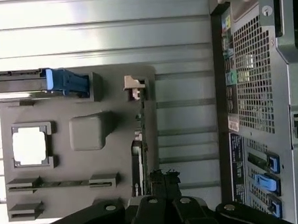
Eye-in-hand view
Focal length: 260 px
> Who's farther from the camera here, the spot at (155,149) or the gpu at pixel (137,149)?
spot at (155,149)
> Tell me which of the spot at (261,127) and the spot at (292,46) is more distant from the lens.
spot at (261,127)
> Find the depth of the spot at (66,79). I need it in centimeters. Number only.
23
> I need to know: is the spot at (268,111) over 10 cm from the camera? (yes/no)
yes
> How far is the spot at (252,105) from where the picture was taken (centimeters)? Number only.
27
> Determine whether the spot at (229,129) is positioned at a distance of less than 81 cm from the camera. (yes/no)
yes
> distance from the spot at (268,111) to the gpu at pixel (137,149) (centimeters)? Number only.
14
